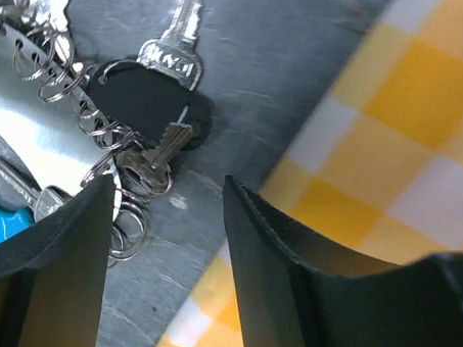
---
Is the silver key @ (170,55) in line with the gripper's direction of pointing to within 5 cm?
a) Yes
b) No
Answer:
a
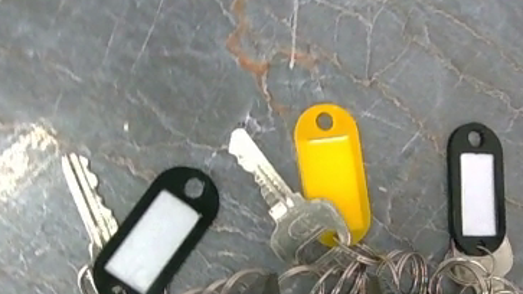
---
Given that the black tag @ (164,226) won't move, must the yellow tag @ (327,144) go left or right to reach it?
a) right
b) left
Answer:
b
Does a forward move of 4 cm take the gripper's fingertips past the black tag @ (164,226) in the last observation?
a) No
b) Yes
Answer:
b
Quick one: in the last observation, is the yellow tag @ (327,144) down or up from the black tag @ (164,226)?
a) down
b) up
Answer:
b
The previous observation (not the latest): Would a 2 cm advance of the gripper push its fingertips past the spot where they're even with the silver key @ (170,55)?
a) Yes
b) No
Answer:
b
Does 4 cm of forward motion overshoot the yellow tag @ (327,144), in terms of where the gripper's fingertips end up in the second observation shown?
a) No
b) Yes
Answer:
a
